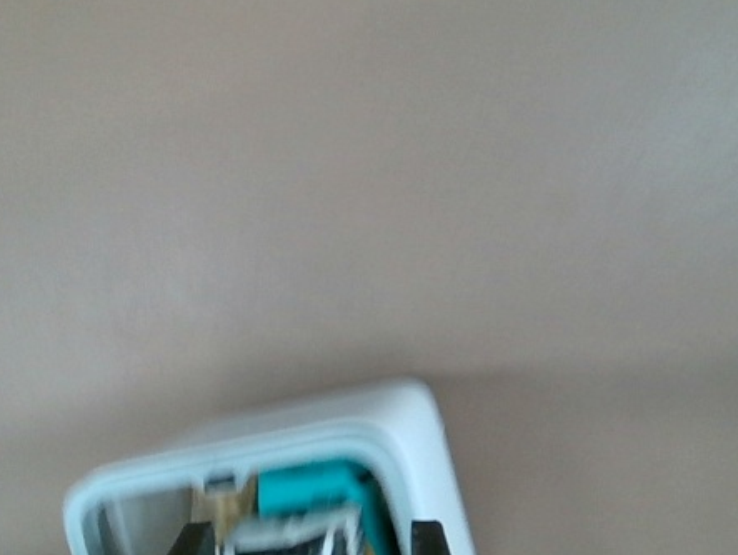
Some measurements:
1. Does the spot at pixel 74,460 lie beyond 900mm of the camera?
no
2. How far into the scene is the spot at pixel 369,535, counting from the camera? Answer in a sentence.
The distance from the camera to the spot at pixel 369,535 comes out to 249mm.
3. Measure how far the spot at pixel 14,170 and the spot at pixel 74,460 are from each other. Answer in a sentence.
The vector from the spot at pixel 14,170 to the spot at pixel 74,460 has a length of 187mm.
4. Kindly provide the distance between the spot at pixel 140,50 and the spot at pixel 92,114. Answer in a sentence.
Between the spot at pixel 140,50 and the spot at pixel 92,114, the distance is 48mm.
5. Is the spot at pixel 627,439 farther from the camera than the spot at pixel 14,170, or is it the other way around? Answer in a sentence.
Of the two, the spot at pixel 627,439 and the spot at pixel 14,170, the farther is the spot at pixel 14,170.
